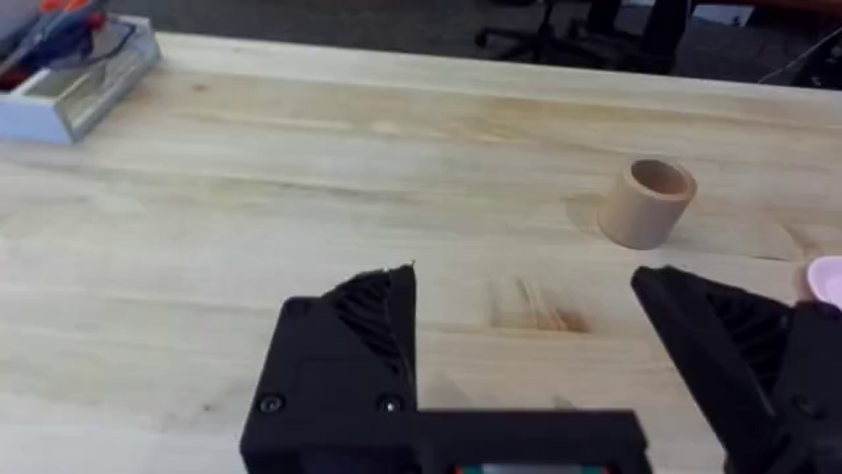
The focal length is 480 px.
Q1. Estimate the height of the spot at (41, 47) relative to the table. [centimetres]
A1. Its height is 5.0 cm.

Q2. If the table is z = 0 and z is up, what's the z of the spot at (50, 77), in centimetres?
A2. It's 3.7 cm up.

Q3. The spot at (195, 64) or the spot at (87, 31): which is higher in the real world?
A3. The spot at (87, 31) is higher.

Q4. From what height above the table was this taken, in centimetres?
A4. The camera is at 29.0 cm.

